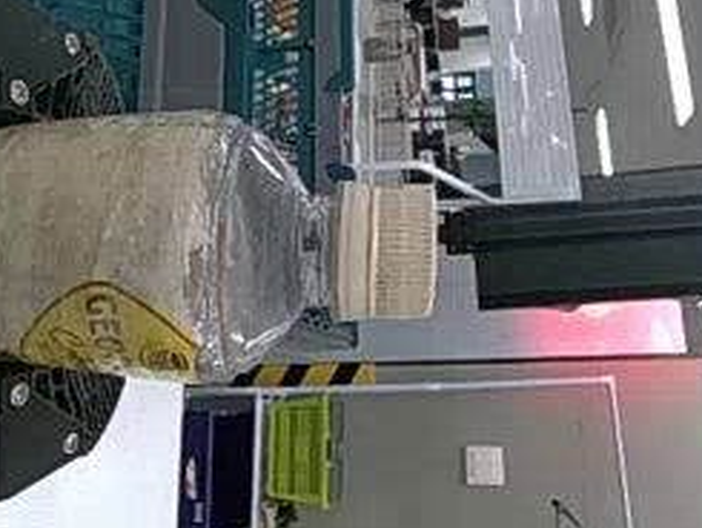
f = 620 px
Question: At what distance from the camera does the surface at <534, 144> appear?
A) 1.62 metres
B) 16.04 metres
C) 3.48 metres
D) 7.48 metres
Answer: A) 1.62 metres

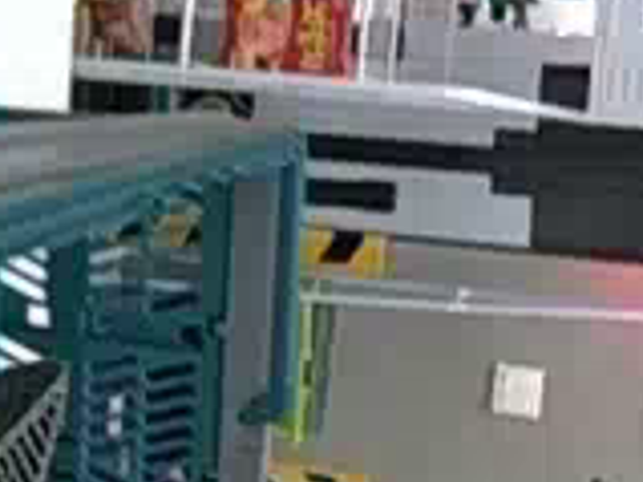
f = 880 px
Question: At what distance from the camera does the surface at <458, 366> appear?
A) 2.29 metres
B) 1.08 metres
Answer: A) 2.29 metres

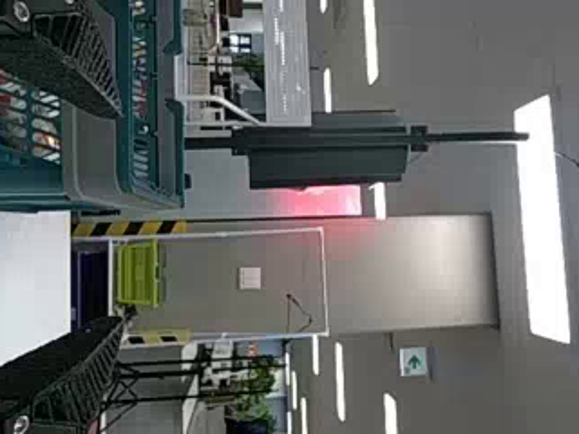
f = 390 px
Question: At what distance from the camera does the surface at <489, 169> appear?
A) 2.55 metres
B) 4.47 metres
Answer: A) 2.55 metres

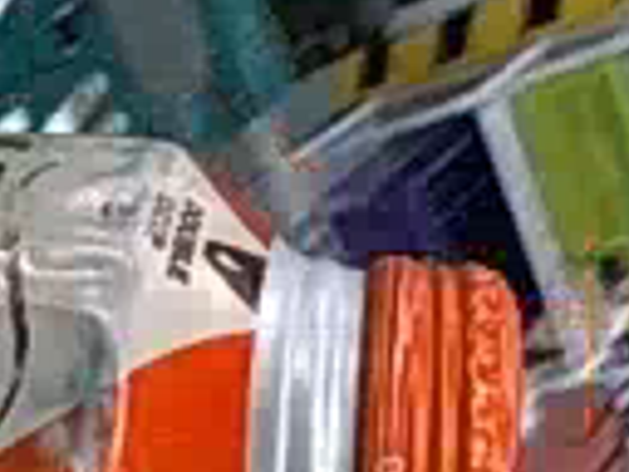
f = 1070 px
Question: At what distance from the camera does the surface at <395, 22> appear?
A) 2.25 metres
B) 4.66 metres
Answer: A) 2.25 metres

